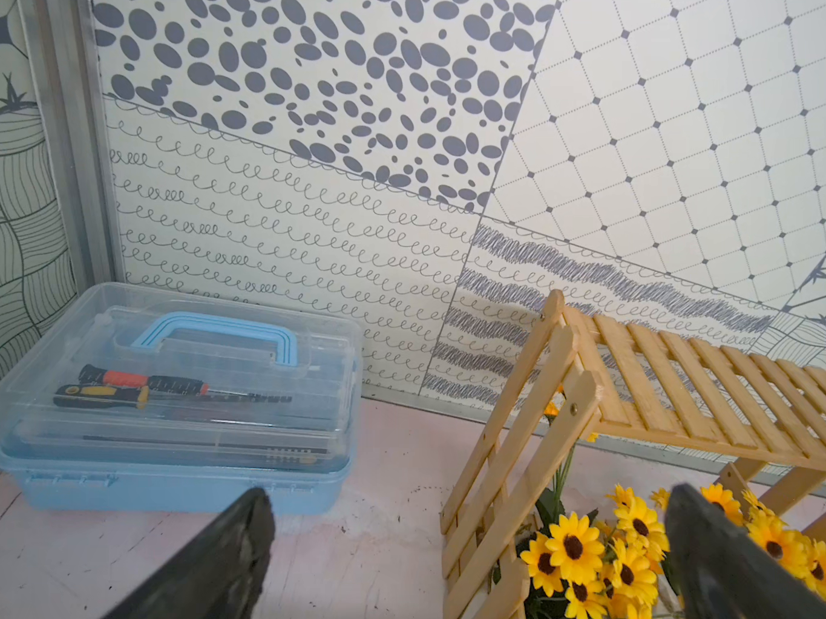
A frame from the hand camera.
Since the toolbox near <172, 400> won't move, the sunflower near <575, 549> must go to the left in the image to meet it.
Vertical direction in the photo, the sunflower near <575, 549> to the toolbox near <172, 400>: up.
